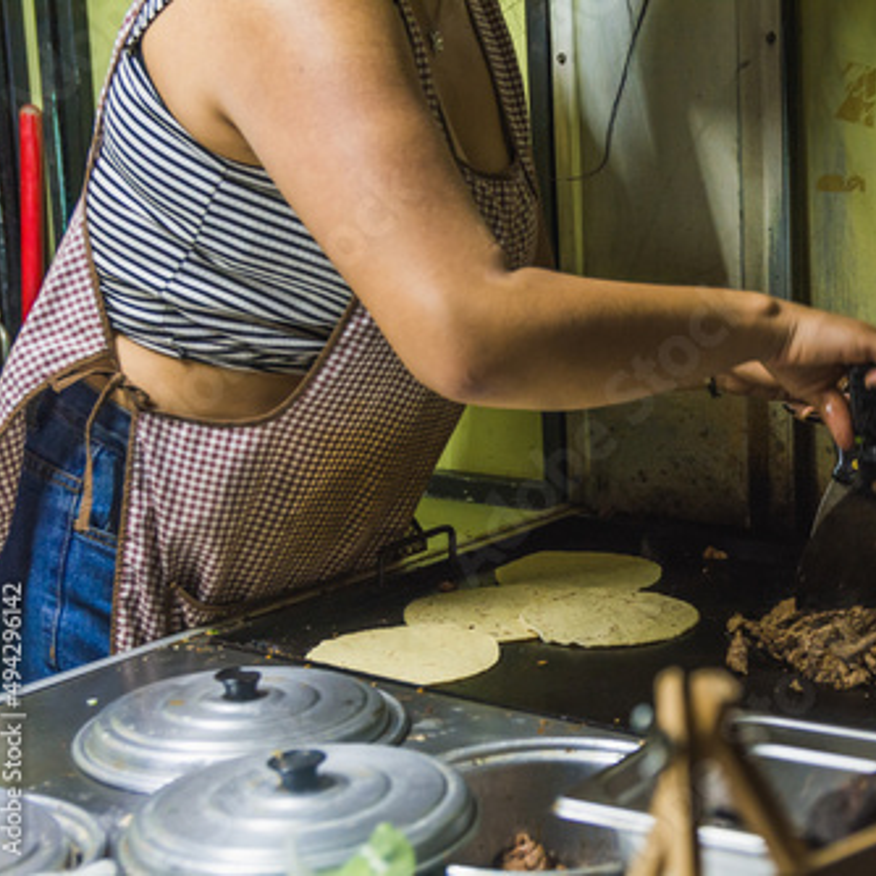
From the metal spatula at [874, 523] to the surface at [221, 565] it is 0.55 m.
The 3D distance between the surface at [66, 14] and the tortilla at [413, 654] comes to 1.18 m.
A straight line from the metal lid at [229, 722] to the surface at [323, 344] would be 0.41 m long.
